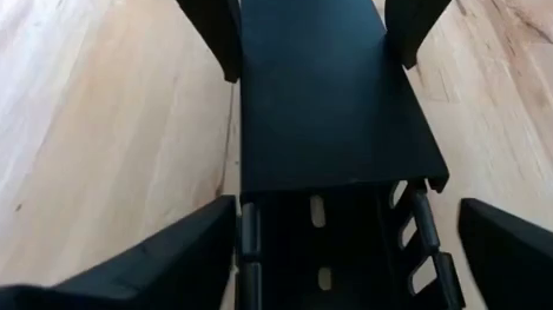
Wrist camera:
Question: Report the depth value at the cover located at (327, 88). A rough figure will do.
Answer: 109 mm

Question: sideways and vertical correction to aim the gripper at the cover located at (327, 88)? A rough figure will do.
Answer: Left 7 mm, up 35 mm

